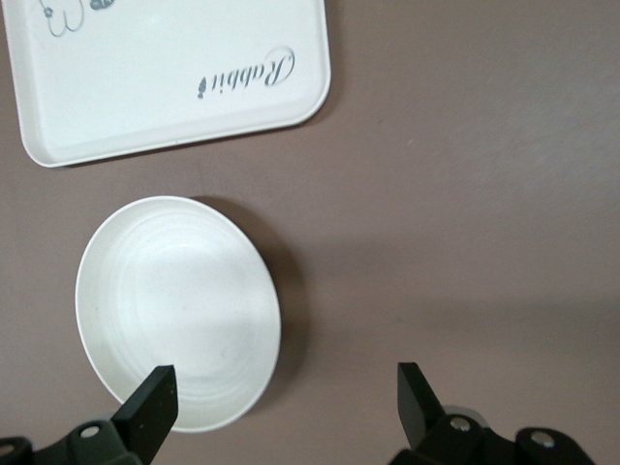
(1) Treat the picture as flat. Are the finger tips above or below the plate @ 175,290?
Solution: Below.
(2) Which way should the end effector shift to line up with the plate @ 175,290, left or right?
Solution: Left.
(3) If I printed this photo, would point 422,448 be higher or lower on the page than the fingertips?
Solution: Lower.
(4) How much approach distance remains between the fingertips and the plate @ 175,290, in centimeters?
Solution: 16.7 centimeters.
